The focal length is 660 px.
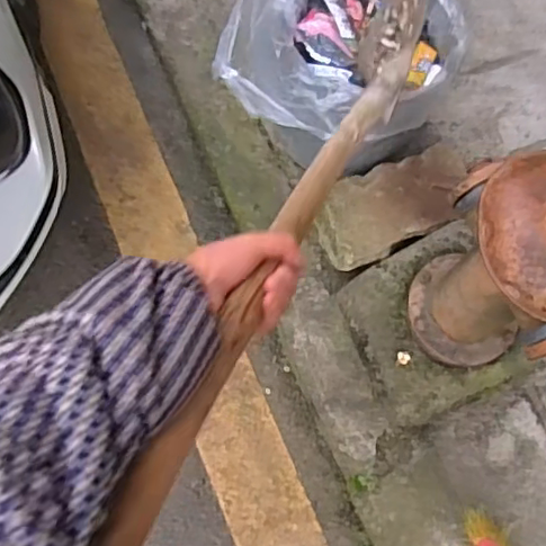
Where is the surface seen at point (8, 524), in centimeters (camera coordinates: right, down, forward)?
(-10.9, 10.3, 28.6)

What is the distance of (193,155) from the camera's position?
1.370m

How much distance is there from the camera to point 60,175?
1027mm

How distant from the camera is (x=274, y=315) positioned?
493 millimetres

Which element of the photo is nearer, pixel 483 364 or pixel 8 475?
pixel 8 475

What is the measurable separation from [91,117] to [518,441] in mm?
1041

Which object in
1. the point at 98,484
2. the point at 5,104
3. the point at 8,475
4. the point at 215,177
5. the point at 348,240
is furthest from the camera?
the point at 215,177

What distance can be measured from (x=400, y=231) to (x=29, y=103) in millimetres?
630

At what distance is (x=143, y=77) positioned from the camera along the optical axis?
1.446 m

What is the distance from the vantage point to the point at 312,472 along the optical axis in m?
1.211

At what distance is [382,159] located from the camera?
120.7cm

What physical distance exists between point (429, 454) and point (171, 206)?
682 mm

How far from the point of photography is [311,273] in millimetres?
1212

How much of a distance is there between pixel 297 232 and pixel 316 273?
26.42 inches

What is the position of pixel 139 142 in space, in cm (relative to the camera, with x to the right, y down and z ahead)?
(-27.8, -27.5, 138.4)

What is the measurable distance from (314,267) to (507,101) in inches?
21.94

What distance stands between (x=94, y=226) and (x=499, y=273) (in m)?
0.901

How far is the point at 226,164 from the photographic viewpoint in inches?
50.73

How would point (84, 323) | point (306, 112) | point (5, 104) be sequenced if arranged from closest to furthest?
point (84, 323), point (5, 104), point (306, 112)

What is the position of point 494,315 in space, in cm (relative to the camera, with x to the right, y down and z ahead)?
(29.9, 5.6, 88.2)

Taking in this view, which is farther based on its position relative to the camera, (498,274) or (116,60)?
(116,60)

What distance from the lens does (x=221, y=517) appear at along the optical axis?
1.197 meters

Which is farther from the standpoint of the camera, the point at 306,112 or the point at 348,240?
the point at 348,240
